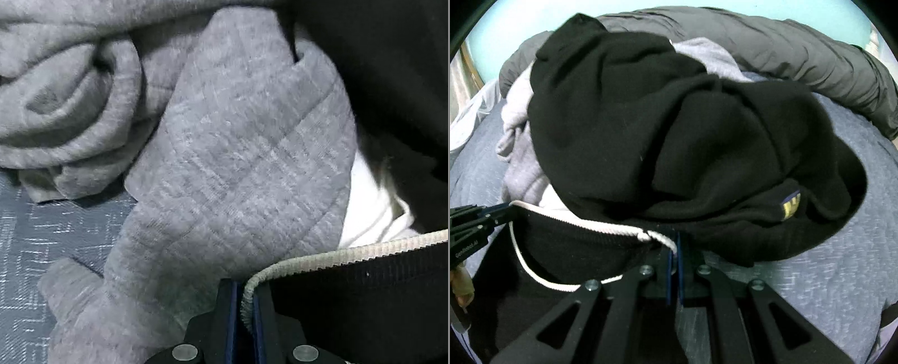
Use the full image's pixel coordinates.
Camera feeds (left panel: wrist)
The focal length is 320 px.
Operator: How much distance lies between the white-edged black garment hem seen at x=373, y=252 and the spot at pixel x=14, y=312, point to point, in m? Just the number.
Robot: 0.169
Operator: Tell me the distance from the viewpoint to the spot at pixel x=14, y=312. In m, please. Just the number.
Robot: 0.128
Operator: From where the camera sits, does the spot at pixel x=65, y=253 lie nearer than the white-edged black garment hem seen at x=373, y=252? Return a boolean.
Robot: False
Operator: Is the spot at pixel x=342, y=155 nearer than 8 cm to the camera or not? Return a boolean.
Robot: False
